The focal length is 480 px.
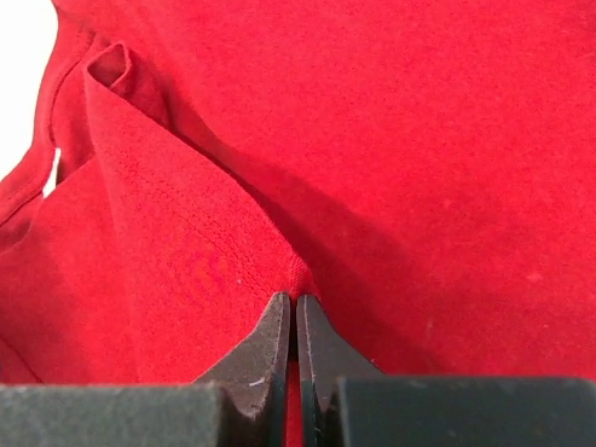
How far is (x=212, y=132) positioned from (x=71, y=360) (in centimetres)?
12.8

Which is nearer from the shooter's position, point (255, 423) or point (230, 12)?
point (255, 423)

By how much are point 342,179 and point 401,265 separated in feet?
0.13

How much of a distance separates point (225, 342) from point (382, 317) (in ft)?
0.19

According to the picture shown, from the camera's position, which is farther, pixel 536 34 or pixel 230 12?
pixel 230 12

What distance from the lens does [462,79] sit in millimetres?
179

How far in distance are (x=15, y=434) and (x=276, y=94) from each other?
0.18m

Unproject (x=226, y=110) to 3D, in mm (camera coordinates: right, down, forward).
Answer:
(-30, -48, 204)

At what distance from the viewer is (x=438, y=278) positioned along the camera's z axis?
17.5 cm

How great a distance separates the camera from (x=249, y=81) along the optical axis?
203 millimetres

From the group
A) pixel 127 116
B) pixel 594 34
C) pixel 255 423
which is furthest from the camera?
pixel 127 116

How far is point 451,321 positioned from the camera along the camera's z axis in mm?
173

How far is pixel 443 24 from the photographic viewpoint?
18.2 centimetres

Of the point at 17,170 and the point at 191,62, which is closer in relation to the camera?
the point at 191,62

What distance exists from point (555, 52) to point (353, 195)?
0.285 feet

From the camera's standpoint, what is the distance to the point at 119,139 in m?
0.20

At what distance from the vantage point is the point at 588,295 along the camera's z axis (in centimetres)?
15.8

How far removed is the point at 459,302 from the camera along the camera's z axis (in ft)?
0.57

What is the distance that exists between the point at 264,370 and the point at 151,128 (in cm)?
13.8

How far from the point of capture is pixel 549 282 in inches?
6.45

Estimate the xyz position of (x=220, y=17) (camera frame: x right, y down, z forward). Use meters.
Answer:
(-0.034, -0.090, 0.209)

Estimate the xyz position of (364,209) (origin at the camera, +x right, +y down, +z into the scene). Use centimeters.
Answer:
(2.5, -0.5, 18.7)

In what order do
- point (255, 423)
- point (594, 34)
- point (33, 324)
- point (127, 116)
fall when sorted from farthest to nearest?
point (33, 324)
point (127, 116)
point (594, 34)
point (255, 423)
